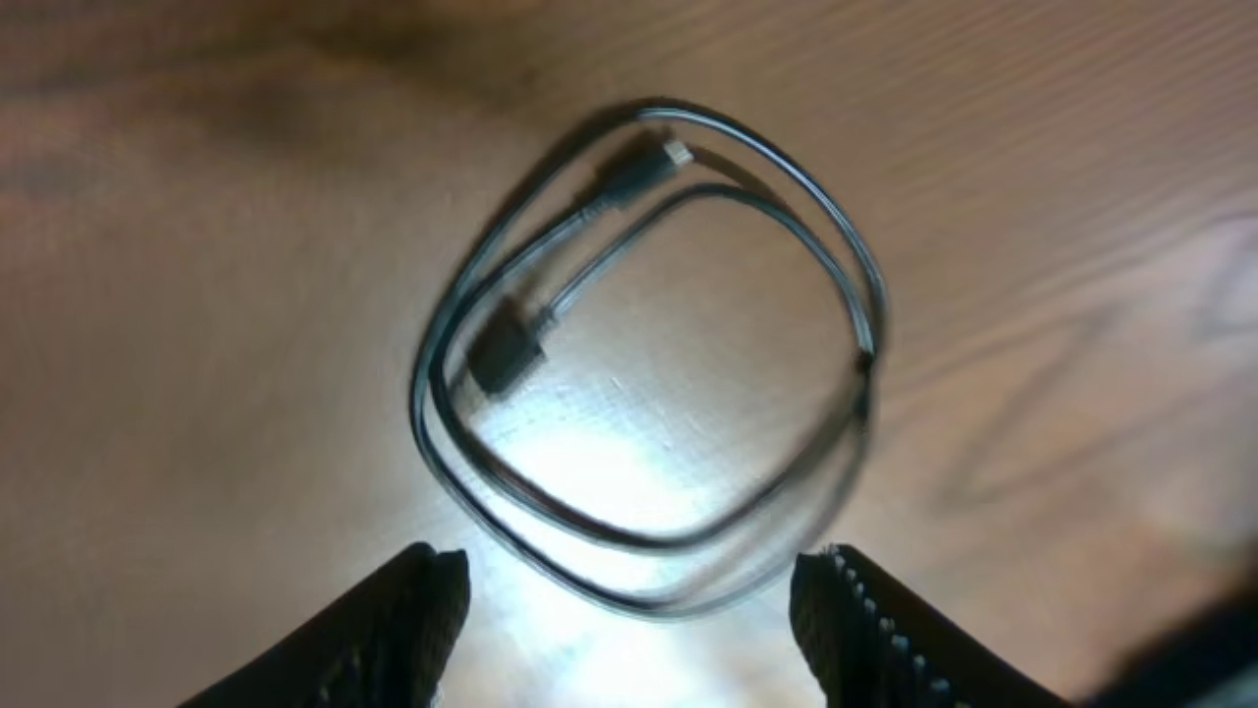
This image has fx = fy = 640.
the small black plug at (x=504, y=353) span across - 24 mm
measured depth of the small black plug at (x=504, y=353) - 200 mm
